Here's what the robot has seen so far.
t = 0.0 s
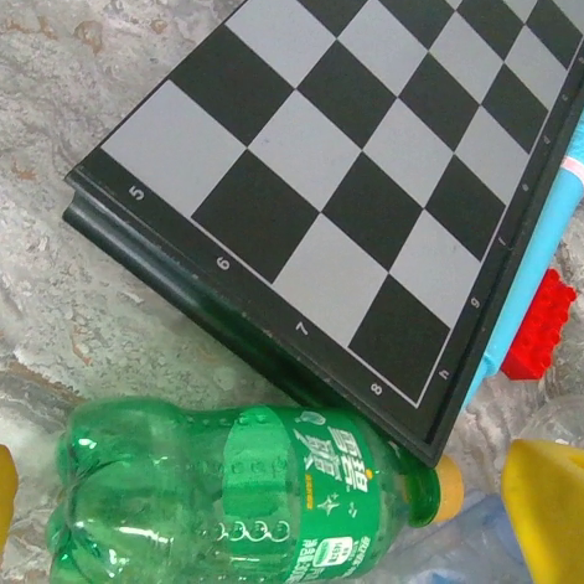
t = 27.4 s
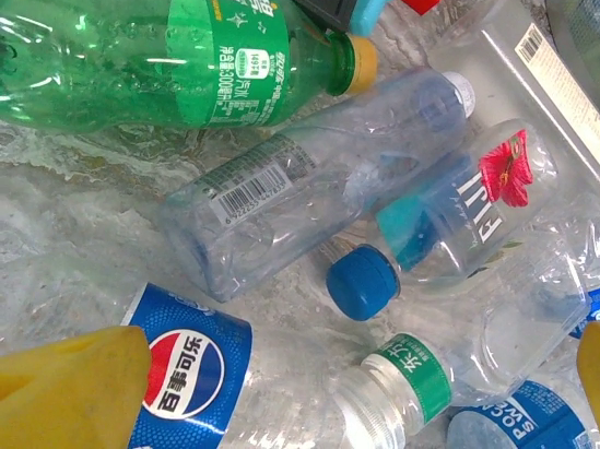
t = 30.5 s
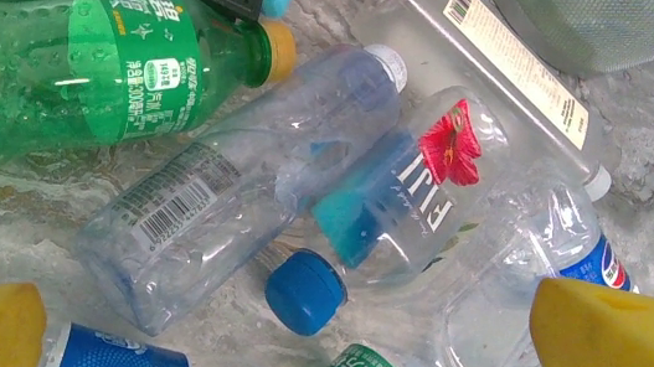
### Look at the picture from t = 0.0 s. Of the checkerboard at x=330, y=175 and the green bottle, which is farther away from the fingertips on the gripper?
The checkerboard.

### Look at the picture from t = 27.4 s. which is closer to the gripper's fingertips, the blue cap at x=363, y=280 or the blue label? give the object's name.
The blue label.

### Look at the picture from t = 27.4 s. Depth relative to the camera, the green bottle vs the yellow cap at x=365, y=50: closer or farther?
Closer.

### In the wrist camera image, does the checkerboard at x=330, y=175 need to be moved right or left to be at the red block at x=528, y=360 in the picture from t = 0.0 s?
Right.

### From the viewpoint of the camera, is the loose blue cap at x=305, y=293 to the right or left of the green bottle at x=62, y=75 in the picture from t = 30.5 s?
Right.

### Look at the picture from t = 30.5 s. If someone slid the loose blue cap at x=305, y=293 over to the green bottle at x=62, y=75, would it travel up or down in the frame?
Up.

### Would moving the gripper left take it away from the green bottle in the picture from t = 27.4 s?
No.

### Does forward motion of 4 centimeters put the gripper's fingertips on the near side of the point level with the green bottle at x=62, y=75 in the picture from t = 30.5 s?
Yes.

